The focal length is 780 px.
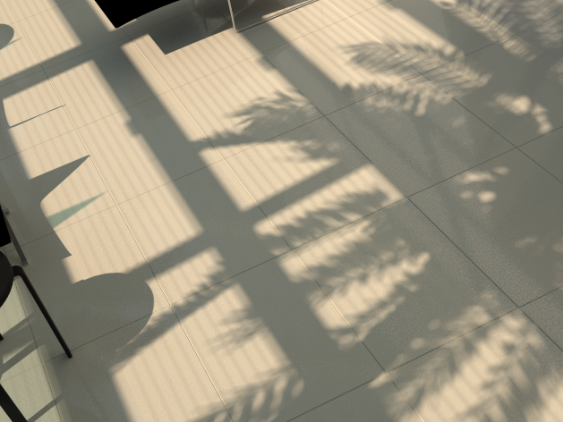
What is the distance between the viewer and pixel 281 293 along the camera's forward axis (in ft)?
15.0

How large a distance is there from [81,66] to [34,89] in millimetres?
459

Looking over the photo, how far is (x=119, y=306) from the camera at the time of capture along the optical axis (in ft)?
15.5

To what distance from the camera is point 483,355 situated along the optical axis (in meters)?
3.99

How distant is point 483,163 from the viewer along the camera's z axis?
5158 mm

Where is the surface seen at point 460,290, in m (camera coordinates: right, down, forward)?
(1.00, 0.44, 4.36)

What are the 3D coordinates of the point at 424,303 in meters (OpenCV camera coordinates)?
(0.80, 0.52, 4.33)

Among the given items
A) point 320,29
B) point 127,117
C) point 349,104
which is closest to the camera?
point 349,104

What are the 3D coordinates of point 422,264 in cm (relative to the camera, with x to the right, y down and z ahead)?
(82, 31, 456)

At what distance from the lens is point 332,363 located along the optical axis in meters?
4.11

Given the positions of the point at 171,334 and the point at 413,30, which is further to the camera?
the point at 413,30

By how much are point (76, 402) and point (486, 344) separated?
2.24m

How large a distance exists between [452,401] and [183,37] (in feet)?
14.7

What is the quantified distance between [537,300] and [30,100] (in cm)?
456

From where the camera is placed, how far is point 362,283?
178 inches

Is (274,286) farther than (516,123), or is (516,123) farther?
(516,123)

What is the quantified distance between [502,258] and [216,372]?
1753 mm

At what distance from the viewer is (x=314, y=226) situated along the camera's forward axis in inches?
195

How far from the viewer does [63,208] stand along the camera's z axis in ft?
18.2

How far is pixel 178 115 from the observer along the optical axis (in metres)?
6.20

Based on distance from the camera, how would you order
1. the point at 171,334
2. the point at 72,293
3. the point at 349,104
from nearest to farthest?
the point at 171,334 < the point at 72,293 < the point at 349,104

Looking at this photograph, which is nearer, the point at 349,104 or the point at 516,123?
the point at 516,123

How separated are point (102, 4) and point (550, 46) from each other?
142 inches
